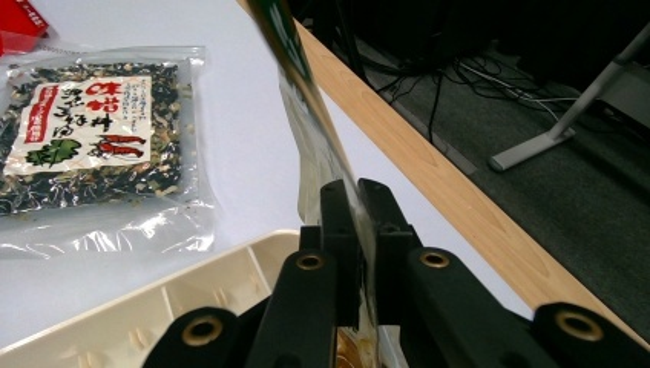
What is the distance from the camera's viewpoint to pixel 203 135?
31.6cm

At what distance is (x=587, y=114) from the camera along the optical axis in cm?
161.0

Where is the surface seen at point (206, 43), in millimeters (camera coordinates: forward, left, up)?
(411, 147, 174)

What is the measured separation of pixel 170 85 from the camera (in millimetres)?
337

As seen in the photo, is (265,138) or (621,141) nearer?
(265,138)

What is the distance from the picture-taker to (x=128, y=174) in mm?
262

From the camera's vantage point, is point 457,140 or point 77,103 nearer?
point 77,103

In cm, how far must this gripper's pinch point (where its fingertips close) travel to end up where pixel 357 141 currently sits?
23.2

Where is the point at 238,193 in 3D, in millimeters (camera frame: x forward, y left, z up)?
(281, 73, -8)

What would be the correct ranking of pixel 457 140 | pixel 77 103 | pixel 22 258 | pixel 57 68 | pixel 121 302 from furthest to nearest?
pixel 457 140 > pixel 57 68 > pixel 77 103 > pixel 22 258 > pixel 121 302

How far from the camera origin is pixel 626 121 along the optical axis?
1.529m

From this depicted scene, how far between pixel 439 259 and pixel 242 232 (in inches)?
8.28

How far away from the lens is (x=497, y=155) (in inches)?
51.50

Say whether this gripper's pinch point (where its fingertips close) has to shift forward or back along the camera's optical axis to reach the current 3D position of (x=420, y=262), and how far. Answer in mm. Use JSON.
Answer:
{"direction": "back", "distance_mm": 44}

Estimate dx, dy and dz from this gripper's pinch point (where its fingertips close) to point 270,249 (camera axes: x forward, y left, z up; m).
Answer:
(0.093, 0.042, -0.034)

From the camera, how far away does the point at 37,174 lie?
0.250m

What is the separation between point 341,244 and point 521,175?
1450mm

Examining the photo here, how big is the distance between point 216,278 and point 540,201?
4.419 ft

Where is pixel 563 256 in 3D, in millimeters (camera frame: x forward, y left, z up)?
(1098, -792, -241)

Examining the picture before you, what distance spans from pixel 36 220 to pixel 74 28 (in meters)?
0.284

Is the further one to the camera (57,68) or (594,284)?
(594,284)

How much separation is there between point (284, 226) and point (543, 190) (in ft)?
4.344

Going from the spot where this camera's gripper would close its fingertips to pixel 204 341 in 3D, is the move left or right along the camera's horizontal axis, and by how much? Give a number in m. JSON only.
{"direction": "left", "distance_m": 0.028}

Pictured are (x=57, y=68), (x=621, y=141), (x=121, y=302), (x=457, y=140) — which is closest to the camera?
(x=121, y=302)

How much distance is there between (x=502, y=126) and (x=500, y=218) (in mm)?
1343

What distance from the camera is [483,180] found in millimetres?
1265

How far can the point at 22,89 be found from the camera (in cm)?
30.9
